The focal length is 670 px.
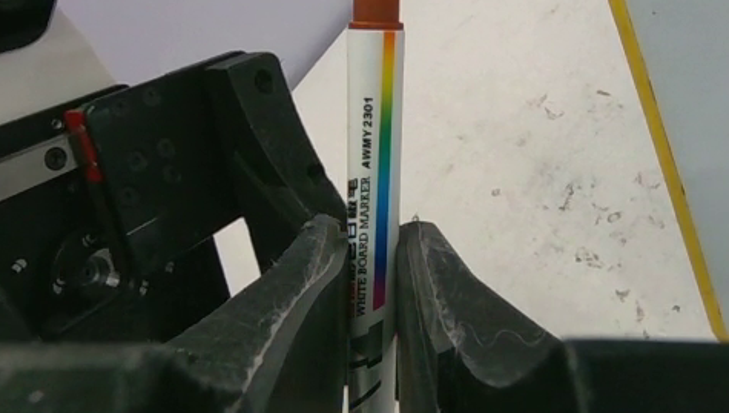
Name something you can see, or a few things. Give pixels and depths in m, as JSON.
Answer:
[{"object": "white whiteboard marker", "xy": [373, 135], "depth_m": 0.126}]

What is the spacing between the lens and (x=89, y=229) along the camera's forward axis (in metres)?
0.178

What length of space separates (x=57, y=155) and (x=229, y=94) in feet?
0.155

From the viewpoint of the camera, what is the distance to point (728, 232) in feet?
0.930

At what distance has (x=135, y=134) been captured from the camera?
0.177 meters

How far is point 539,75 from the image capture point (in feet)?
1.784

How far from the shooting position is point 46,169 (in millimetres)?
168

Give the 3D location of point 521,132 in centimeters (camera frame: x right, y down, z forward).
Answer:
(12.4, -5.9, 52.2)

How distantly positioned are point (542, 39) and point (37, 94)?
47.8cm

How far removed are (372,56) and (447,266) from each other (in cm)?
4.3

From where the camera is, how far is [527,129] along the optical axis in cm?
52.0

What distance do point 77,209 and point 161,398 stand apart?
156mm

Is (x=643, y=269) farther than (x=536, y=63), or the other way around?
(x=536, y=63)

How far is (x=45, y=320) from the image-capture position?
6.59 inches

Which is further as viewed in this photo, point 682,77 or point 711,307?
point 711,307

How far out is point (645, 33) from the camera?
0.254 meters

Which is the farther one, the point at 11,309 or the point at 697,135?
the point at 697,135

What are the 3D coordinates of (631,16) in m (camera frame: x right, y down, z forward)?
(0.106, -0.075, 0.254)
